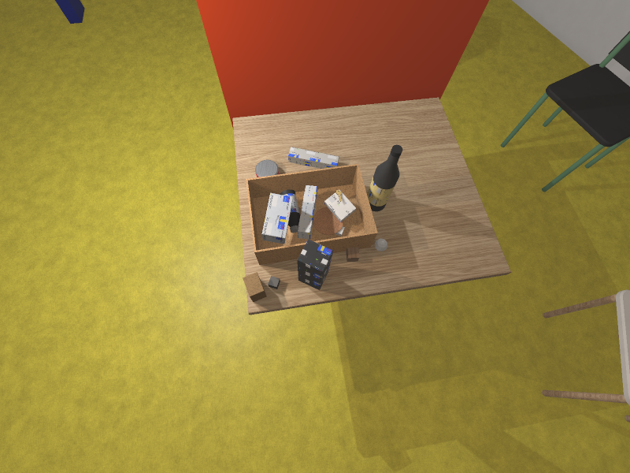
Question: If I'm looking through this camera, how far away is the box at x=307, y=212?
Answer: 104.1 cm.

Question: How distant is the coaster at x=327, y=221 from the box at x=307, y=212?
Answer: 9.8 cm.

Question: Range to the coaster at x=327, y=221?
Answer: 110.8 cm.

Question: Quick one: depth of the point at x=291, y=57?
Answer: 110.3 cm.

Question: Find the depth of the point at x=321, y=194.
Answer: 117.8 cm.

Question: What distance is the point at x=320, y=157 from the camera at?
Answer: 119.8 cm.

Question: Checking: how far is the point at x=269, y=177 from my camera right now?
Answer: 106.5 cm.

